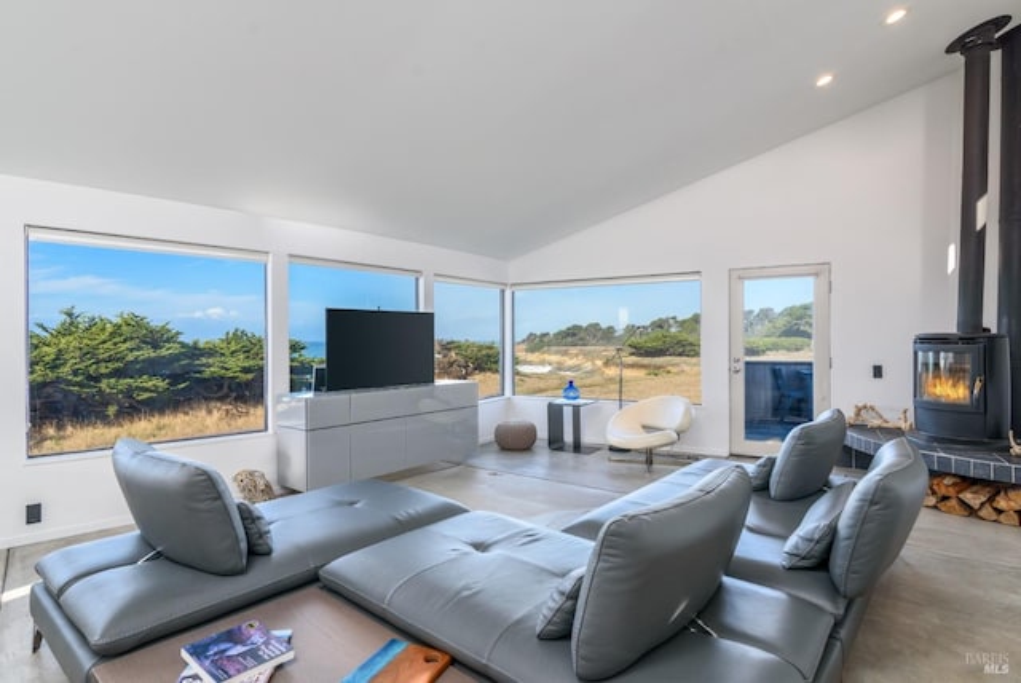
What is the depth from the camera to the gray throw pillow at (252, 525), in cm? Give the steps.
Opposite edges: (248, 502), (262, 556)
Actual size across the view ≈ 21.6 cm
Size in pixels = √((262 − 248)² + (556 − 502)²) = 56 px
Focal length ≈ 550 px
Distance = focal length × actual size ÷ size in pixels = 550 × 21.6 ÷ 56 = 212.1 cm
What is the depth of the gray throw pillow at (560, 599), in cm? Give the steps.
Opposite edges: (572, 570), (555, 640)
Actual size across the view ≈ 19.4 cm
Size in pixels = √((572 − 555)² + (640 − 570)²) = 72 px
Distance = focal length × actual size ÷ size in pixels = 550 × 19.4 ÷ 72 = 148.2 cm
